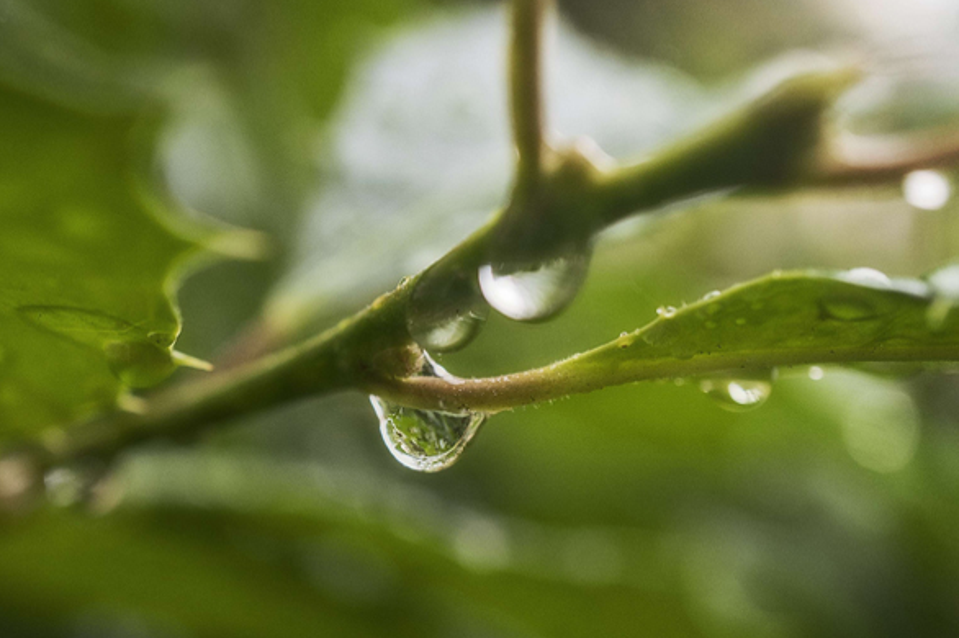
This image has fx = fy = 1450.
Need depth of the small water bead located at column 535, row 287 from the camera. Reply in plain English.
The small water bead located at column 535, row 287 sits about 5cm away.
Range to the clear water drop on stem located at column 426, row 431? Reply in plain English.
5cm.
Give me the depth of pixel column 35, row 293. Reply in plain English.
6cm from the camera.
Where along the depth axis is the leaf located at column 789, row 327, counting from the camera? Reply in plain English.
Around 5cm.
